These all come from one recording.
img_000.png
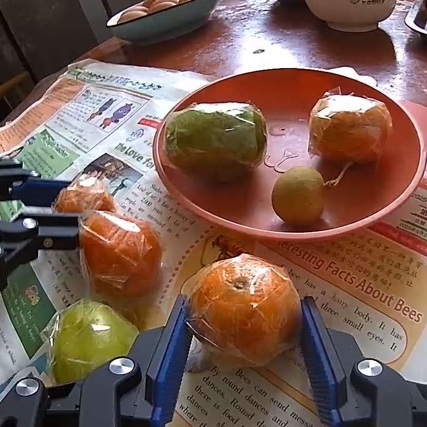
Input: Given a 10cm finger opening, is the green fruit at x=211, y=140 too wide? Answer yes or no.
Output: no
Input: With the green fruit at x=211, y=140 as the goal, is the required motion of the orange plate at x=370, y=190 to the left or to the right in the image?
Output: left
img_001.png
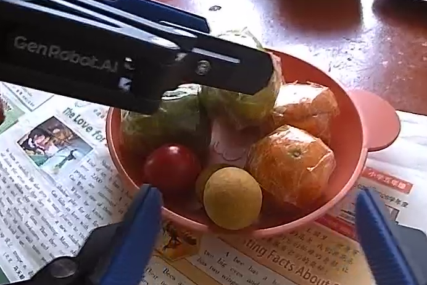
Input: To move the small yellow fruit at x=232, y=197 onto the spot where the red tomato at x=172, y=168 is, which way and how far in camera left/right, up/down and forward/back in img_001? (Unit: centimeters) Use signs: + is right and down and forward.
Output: -3, -1, 3
